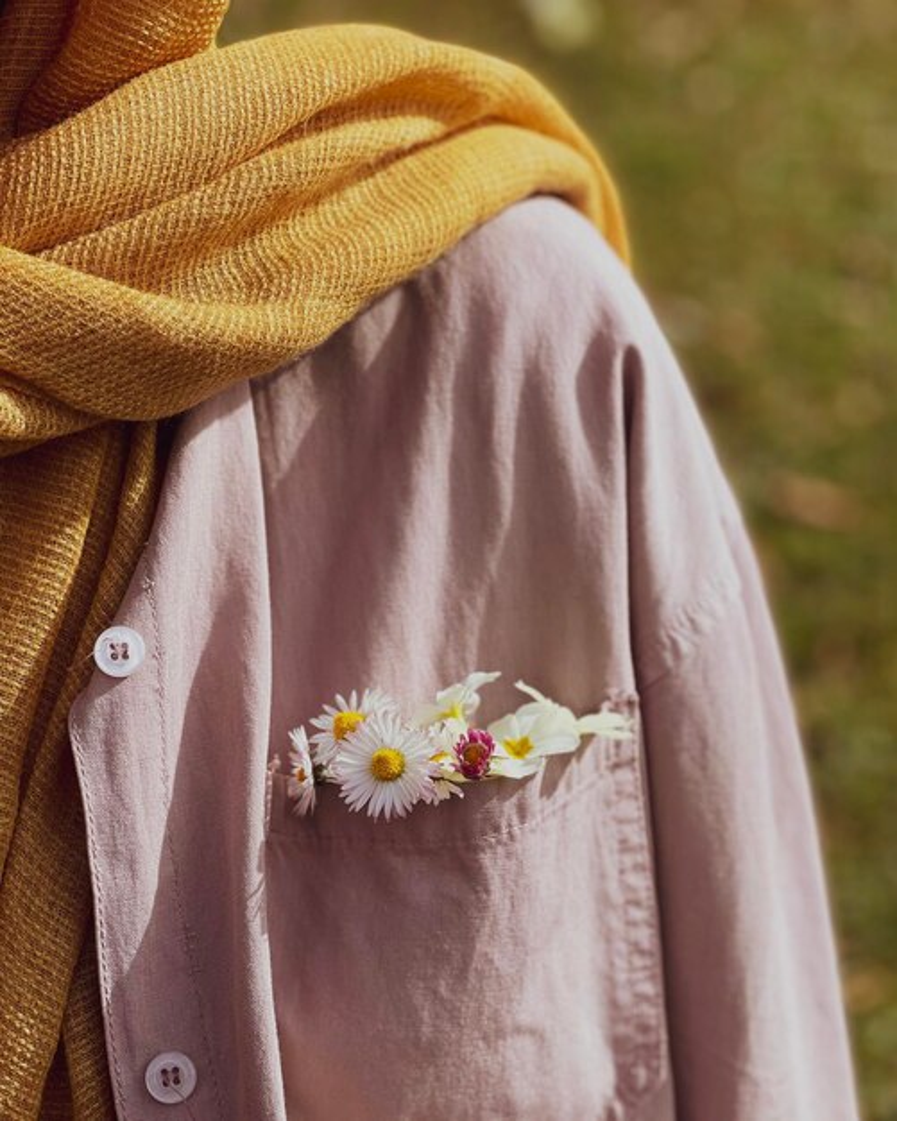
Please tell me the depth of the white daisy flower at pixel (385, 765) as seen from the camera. About 676 mm.
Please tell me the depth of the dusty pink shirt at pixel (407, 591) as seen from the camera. About 694 mm.
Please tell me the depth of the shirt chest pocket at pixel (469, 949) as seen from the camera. About 689 mm.
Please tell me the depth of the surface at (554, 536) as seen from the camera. About 701 mm.
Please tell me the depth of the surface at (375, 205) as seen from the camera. About 685 mm.
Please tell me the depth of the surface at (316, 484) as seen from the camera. About 702 mm.
